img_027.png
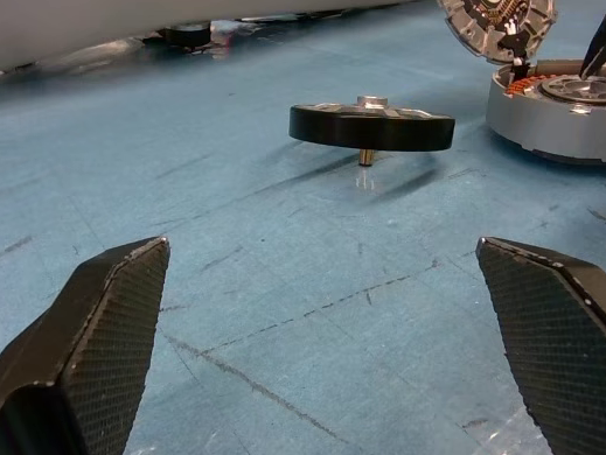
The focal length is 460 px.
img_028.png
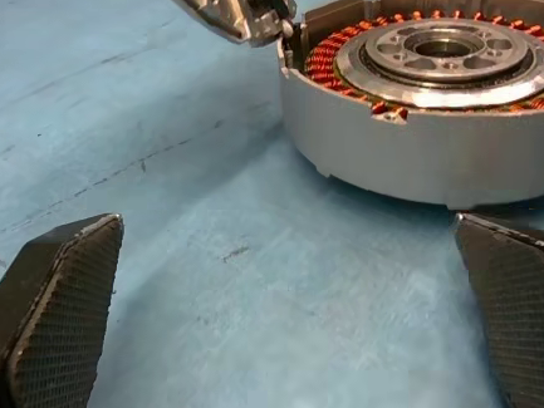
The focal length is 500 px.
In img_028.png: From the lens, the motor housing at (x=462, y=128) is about 10.5 cm away.
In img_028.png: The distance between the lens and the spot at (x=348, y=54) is 14.8 cm.
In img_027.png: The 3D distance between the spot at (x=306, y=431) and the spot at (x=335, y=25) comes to 54.0 cm.
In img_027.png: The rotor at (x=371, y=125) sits 20.6 cm from the camera.
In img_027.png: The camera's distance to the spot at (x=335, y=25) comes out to 56.6 cm.
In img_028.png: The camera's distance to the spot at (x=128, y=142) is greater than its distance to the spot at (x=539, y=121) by 6.9 cm.
